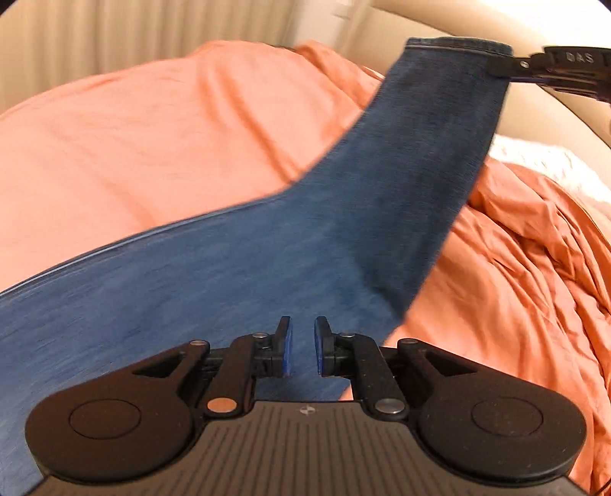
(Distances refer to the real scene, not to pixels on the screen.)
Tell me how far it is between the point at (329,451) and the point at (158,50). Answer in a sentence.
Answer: The segment joining the point at (329,451) and the point at (158,50) has a length of 143.8cm.
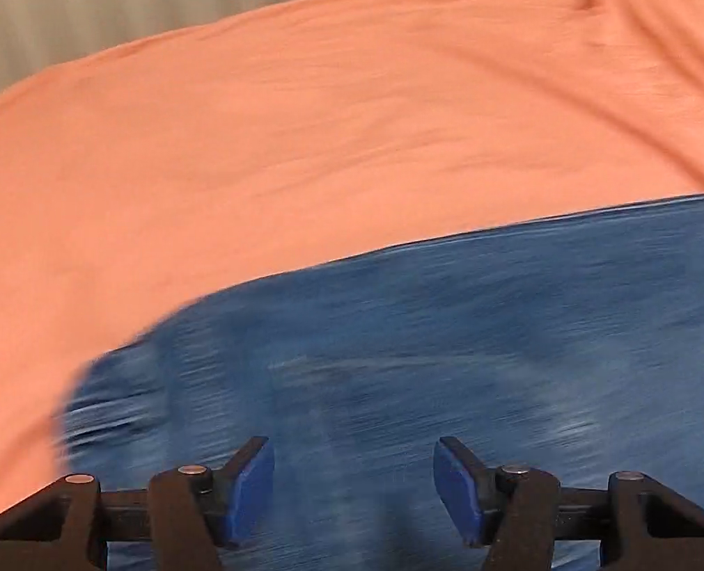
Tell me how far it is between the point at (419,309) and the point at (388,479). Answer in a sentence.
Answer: The segment joining the point at (419,309) and the point at (388,479) has a length of 10.1cm.
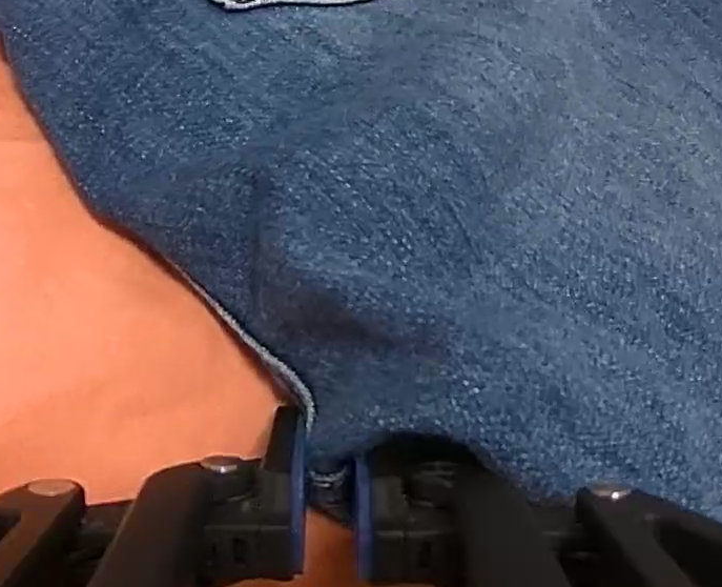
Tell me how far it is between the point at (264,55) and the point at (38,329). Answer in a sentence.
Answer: The segment joining the point at (264,55) and the point at (38,329) has a length of 8.5cm.
